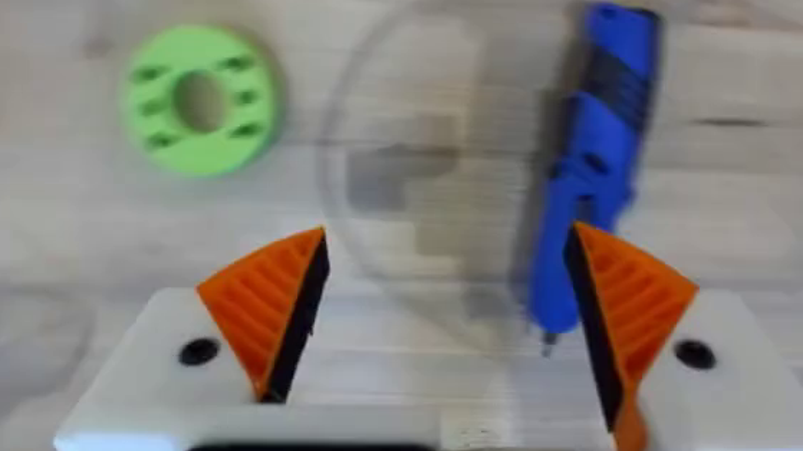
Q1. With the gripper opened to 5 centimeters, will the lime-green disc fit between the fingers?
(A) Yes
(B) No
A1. B

